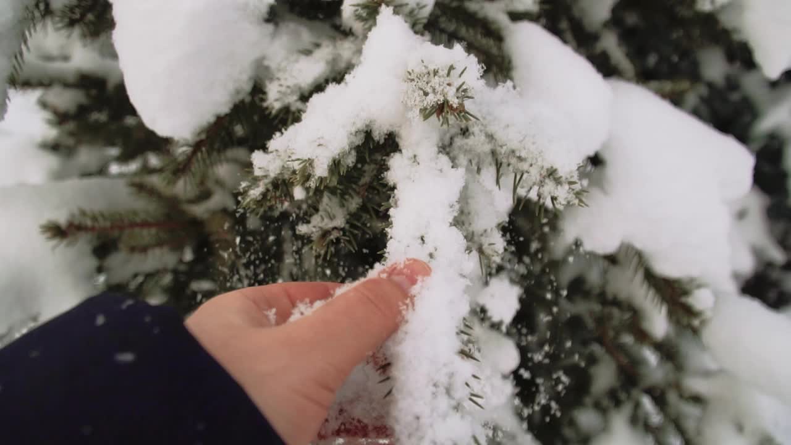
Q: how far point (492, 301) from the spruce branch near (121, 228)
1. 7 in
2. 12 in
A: 2.
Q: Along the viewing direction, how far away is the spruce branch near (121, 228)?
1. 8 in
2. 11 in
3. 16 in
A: 3.
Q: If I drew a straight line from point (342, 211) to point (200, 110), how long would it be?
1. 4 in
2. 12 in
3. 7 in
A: 1.
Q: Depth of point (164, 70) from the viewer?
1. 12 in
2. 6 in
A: 1.
